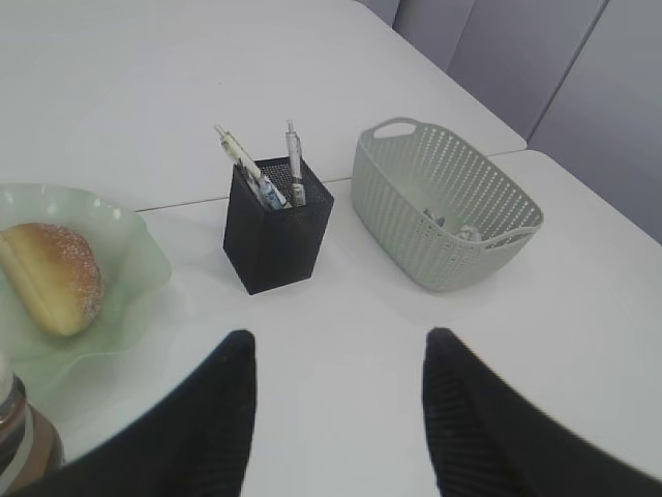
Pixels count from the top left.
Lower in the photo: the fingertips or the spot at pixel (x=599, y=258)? In the photo, the fingertips appear lower than the spot at pixel (x=599, y=258).
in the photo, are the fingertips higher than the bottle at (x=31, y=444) Yes.
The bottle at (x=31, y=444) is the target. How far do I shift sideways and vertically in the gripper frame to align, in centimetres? In the gripper frame, pointing the fingers straight at the bottle at (x=31, y=444) calls for a shift of 15.7 cm to the left and 12.3 cm down.
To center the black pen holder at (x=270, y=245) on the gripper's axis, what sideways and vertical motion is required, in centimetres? Move 6.0 cm to the left and 10.6 cm down.
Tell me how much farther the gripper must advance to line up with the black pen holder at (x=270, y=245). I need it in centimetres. The black pen holder at (x=270, y=245): 32.4 cm.
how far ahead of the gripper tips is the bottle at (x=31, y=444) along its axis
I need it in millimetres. About 103 mm along the axis.
